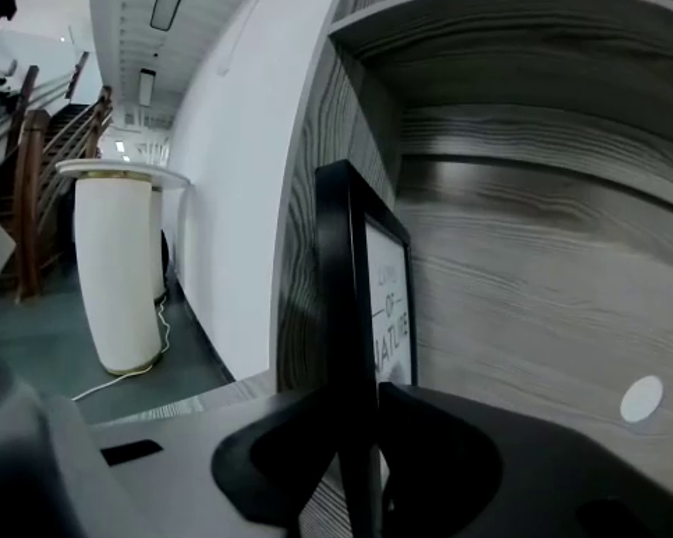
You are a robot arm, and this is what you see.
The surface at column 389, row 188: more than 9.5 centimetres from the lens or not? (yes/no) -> yes
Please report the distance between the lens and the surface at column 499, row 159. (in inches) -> about 5.7 inches
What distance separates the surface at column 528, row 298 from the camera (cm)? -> about 13.9 centimetres
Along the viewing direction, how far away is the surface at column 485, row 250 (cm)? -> about 16.5 centimetres
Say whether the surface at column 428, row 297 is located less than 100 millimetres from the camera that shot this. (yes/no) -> no
